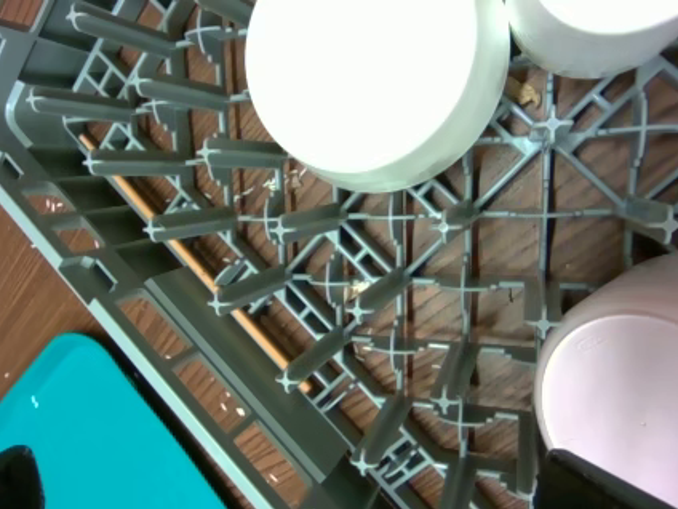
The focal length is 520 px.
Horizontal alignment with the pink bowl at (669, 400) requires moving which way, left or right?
right
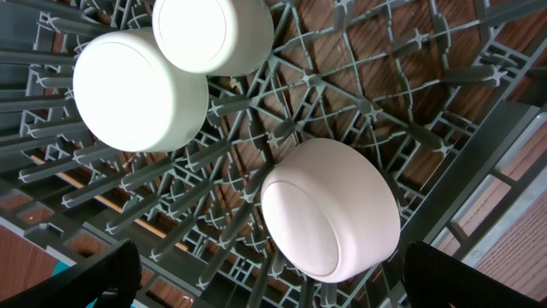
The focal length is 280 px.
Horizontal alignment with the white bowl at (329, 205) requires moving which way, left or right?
right
